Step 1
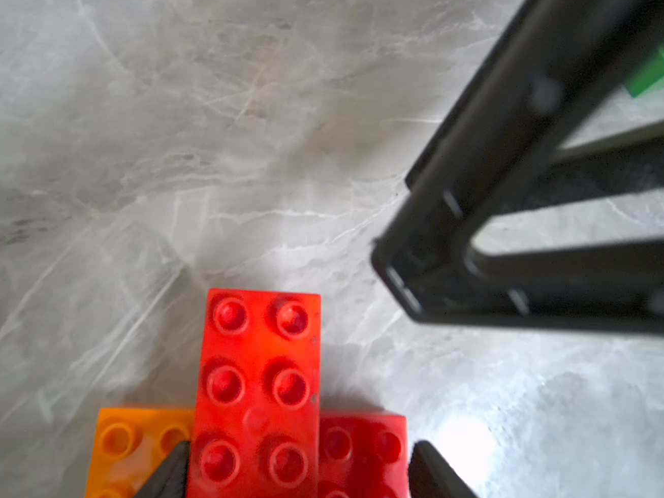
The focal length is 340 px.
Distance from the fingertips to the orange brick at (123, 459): 5.3 centimetres.
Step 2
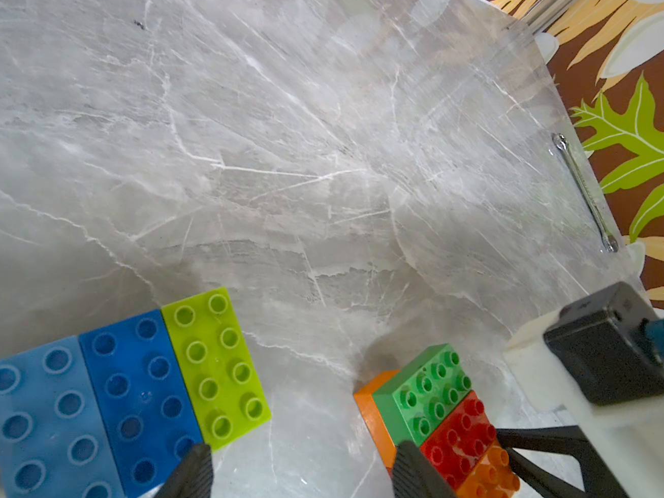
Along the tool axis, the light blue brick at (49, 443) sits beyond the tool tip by 2.0 centimetres.
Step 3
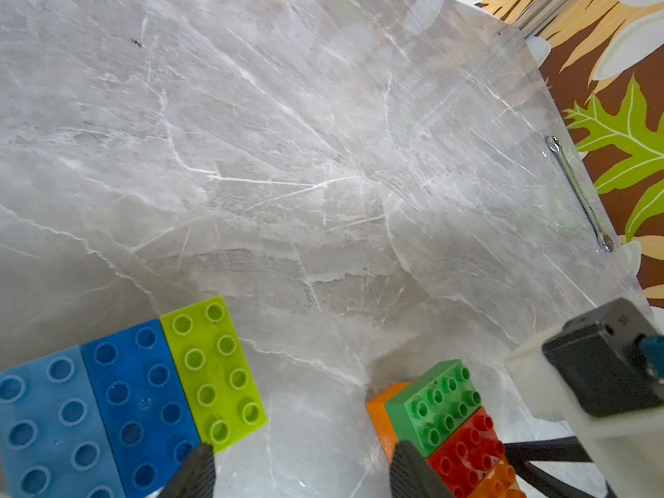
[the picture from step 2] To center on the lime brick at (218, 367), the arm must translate left.
